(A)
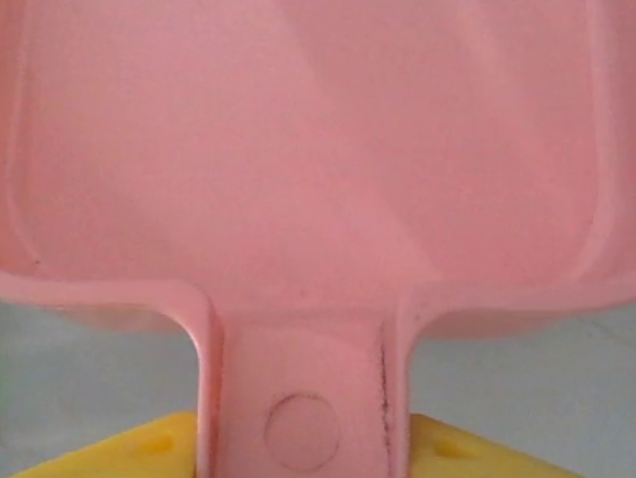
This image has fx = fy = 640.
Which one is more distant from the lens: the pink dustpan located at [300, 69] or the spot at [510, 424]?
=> The spot at [510, 424]
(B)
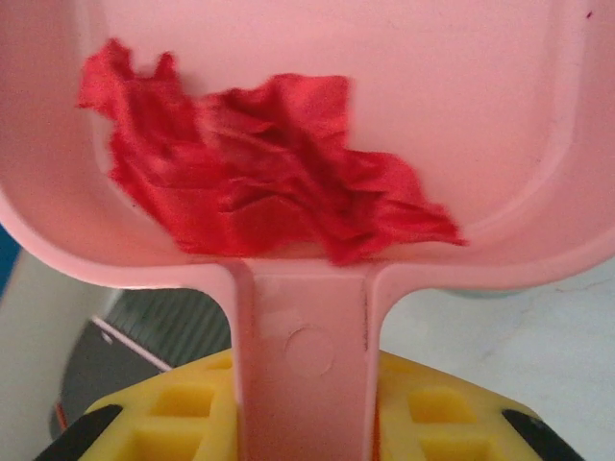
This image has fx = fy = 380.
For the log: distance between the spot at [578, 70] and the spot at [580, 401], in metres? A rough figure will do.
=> 0.38 m
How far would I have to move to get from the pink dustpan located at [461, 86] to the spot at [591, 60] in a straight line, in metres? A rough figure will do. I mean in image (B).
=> 0.03 m
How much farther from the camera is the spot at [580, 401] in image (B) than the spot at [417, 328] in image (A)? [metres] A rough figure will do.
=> 0.27 m
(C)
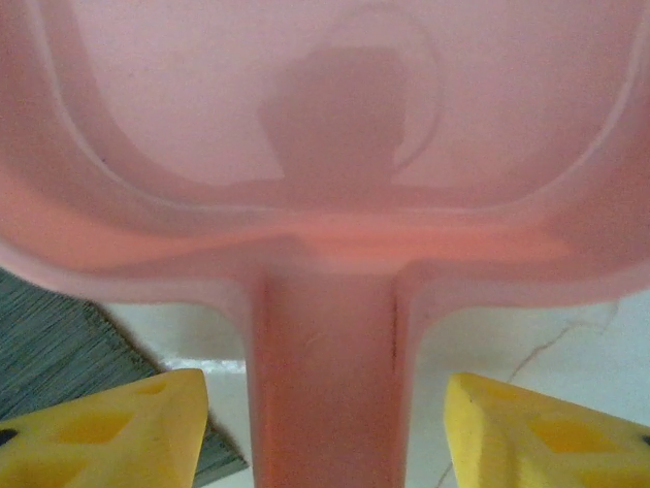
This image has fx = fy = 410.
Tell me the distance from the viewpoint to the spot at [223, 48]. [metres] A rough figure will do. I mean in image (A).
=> 0.13 m
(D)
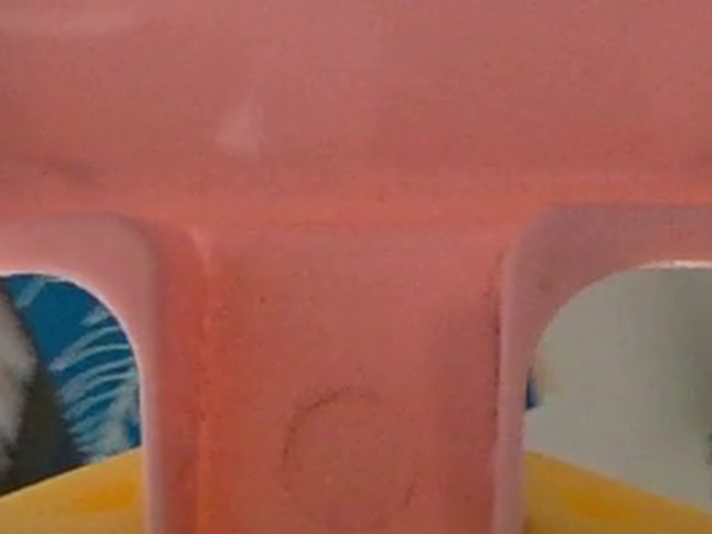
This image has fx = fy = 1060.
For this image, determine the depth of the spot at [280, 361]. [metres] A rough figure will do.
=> 0.07 m
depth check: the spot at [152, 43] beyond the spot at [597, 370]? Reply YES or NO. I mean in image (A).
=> NO
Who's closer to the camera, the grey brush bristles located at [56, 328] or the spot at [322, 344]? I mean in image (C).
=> The spot at [322, 344]
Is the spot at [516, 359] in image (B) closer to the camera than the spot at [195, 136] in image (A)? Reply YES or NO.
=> NO
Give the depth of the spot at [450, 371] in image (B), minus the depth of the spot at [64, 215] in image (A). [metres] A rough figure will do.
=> 0.29 m
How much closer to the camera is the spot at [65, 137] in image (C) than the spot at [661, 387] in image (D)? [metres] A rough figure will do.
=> 0.71 m
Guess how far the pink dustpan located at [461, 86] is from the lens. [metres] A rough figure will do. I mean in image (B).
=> 0.09 m
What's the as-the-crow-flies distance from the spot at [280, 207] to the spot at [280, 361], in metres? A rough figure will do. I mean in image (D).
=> 0.03 m
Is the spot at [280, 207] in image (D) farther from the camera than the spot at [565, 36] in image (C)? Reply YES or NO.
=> YES
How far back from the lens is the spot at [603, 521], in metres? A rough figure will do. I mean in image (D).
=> 0.08 m
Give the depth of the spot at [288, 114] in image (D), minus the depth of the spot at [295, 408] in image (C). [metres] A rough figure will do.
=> 0.03 m
